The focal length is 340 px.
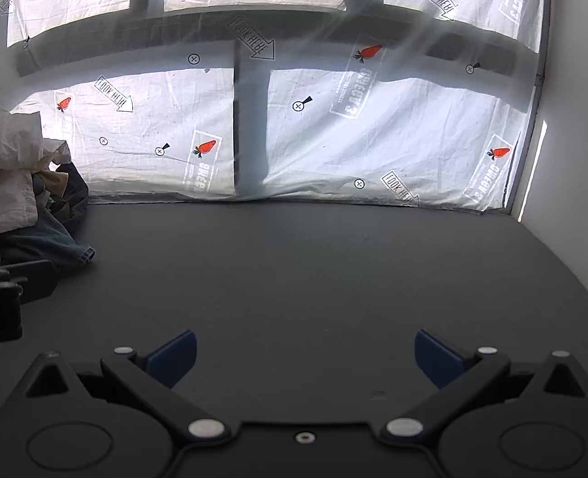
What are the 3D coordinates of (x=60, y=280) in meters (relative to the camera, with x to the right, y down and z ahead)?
(-0.510, 0.085, 0.601)

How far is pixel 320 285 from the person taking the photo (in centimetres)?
63.6

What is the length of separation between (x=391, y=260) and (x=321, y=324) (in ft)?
0.831

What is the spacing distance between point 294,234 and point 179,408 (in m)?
0.732

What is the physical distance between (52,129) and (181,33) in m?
0.517

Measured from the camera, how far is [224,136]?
858 mm

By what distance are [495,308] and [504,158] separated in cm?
52.9

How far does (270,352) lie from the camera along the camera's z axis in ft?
1.609

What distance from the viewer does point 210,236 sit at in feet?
2.532

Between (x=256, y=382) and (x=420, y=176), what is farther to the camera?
(x=420, y=176)

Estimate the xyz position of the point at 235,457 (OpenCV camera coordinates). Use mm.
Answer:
(-10, 36, 47)

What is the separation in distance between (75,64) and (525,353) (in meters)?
1.267

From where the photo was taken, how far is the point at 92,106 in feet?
2.598

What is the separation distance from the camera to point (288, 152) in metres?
0.882

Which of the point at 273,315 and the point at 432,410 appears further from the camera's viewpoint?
the point at 273,315

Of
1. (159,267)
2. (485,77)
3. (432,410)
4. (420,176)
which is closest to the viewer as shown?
(432,410)

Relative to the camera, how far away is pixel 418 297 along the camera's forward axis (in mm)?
610

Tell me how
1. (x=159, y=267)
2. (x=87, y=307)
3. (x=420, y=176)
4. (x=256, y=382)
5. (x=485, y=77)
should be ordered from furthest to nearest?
(x=420, y=176) → (x=485, y=77) → (x=159, y=267) → (x=87, y=307) → (x=256, y=382)

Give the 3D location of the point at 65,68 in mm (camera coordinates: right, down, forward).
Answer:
(-663, -492, 710)

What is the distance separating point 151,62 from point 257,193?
18.81 inches

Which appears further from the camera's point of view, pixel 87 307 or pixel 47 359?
pixel 87 307

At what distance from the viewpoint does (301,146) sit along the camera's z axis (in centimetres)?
87.3

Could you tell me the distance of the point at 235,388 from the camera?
42.9cm
